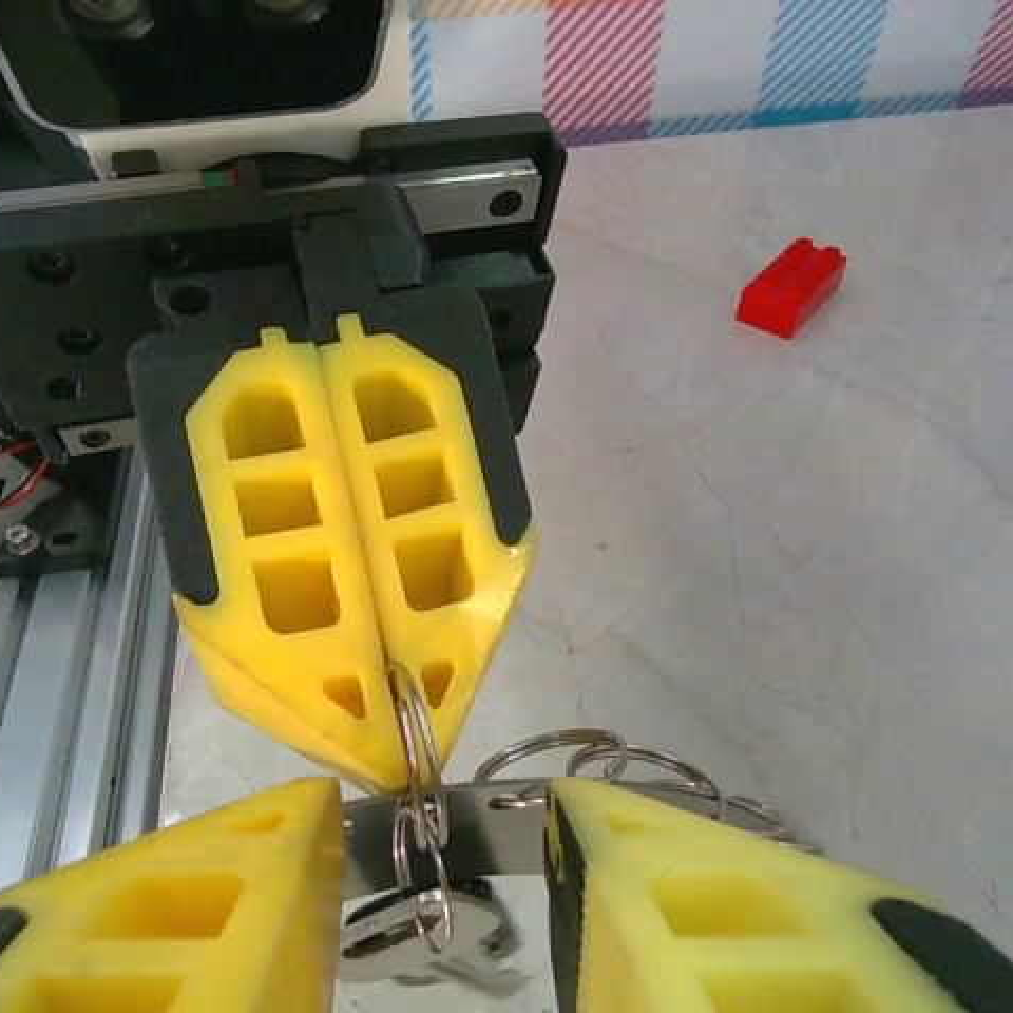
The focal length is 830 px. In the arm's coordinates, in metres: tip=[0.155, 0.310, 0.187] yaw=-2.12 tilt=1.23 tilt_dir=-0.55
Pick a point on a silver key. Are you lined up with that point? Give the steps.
Silver key: at (383, 944)
Going straight down, the gripper lands at: (445, 879)
Error right in the image ~ -0.009 m
Error up in the image ~ -0.004 m
Image right, in the arm's axes = (cos(yaw), sin(yaw)) = (cos(-2.12), sin(-2.12)) = (-0.522, -0.853)
Image up, in the arm's axes = (-sin(yaw), cos(yaw)) = (0.853, -0.522)
Move = error right * image right + error up * image up = -0.009 * (-0.522, -0.853) + (-0.004) * (0.853, -0.522) = (0.001, 0.010) m
Goal = tip + move = (0.155, 0.310) + (0.001, 0.010) = (0.156, 0.320) m
Length of the move = sqrt(0.001**2 + 0.010**2) = 0.010 m
Lined up (within 0.02 m)? 0.010 < 0.02, so yes
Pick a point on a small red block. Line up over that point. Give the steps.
Small red block: at (790, 290)
Going straight down, the gripper lands at: (445, 879)
Error right in the image ~ 0.185 m
Error up in the image ~ 0.345 m
Image right, in the arm's axes = (cos(yaw), sin(yaw)) = (cos(-2.12), sin(-2.12)) = (-0.522, -0.853)
Image up, in the arm's axes = (-sin(yaw), cos(yaw)) = (0.853, -0.522)
Move = error right * image right + error up * image up = 0.185 * (-0.522, -0.853) + 0.345 * (0.853, -0.522) = (0.198, -0.338) m
Goal = tip + move = (0.155, 0.310) + (0.198, -0.338) = (0.353, -0.028) m
Length of the move = sqrt(0.198**2 + (-0.338)**2) = 0.392 m
Already lined up (within 0.02 m)? 0.392 >= 0.02, so no
